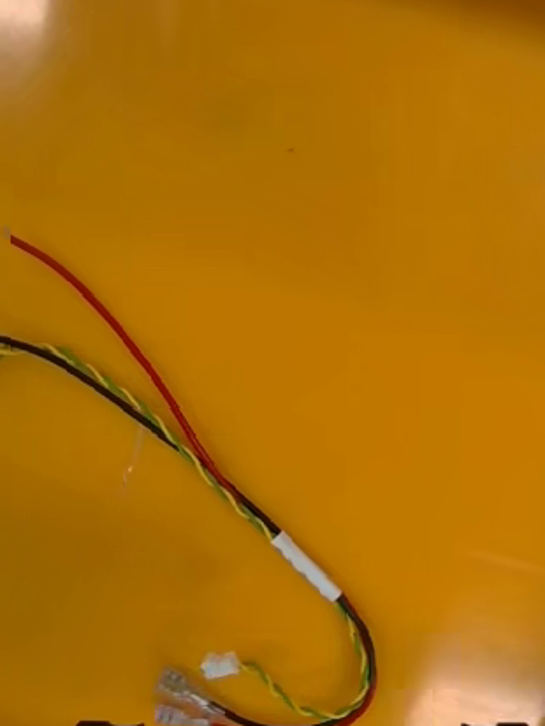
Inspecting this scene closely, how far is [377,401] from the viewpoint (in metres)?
0.18

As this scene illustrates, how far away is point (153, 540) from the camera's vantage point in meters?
0.19

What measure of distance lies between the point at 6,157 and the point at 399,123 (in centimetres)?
9.4

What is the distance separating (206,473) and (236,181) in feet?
0.24

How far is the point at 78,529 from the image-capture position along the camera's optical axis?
0.19 m

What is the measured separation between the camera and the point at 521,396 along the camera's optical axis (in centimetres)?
17.3

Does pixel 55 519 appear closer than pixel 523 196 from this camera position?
No

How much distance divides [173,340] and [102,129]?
5.2 centimetres

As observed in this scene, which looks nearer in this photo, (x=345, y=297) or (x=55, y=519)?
(x=345, y=297)

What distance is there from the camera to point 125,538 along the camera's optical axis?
19.1cm

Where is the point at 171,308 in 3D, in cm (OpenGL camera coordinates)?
(-2.5, 1.3, -17.6)

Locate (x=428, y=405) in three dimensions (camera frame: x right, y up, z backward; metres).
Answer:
(0.040, -0.011, -0.176)

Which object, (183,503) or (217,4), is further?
(183,503)

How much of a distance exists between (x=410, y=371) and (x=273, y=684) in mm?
101

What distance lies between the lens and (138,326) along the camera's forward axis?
0.18m

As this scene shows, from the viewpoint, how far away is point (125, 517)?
190 mm

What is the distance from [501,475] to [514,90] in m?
0.09

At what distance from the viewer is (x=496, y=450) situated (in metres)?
0.18

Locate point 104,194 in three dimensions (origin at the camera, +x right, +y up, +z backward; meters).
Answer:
(-0.040, 0.040, -0.171)

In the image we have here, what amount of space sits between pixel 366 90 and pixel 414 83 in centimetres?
1.1

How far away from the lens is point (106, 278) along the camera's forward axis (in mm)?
176
